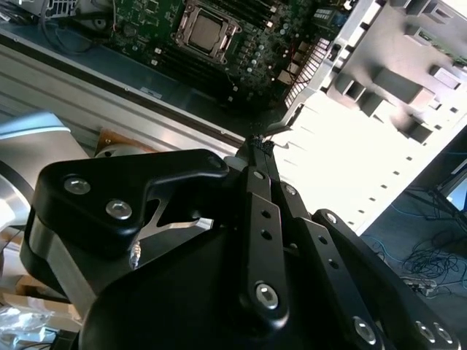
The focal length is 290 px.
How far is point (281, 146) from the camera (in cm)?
41.5
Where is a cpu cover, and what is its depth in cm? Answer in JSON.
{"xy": [186, 27], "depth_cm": 46.2}
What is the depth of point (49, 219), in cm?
7.4
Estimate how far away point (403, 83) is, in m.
0.434
